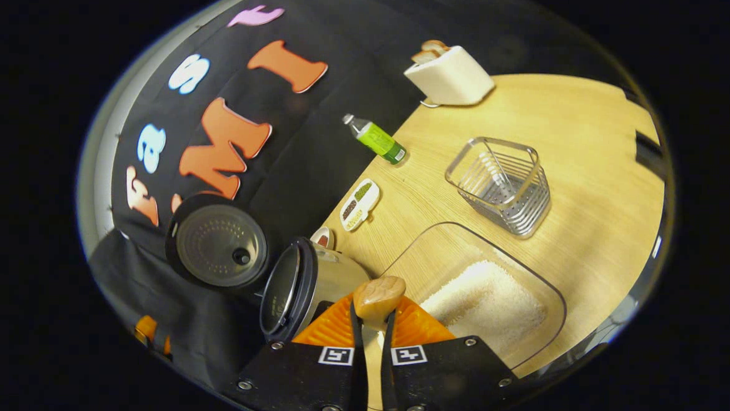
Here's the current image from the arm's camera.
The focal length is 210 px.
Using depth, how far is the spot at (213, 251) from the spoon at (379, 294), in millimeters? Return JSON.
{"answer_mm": 379}
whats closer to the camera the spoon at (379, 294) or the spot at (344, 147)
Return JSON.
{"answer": "spoon at (379, 294)"}
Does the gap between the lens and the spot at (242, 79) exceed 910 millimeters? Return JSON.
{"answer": false}
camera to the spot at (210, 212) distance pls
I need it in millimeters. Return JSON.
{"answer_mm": 296}
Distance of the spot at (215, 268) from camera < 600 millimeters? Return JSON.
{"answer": true}
